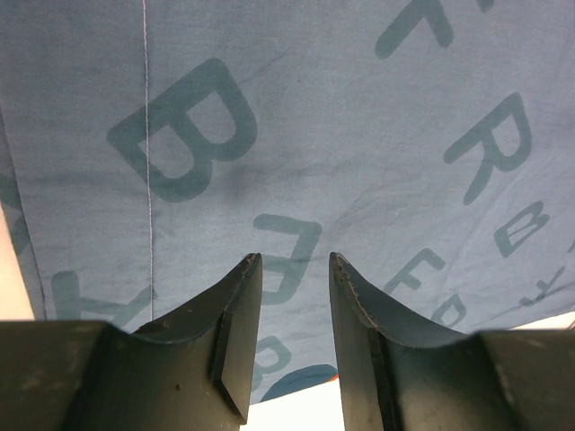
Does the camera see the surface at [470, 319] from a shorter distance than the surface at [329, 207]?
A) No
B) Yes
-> A)
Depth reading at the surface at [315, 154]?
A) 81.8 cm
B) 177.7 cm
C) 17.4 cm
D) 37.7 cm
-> C)
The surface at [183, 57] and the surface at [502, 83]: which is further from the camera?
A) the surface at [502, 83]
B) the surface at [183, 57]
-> A)
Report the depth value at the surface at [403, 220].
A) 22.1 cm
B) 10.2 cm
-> A)
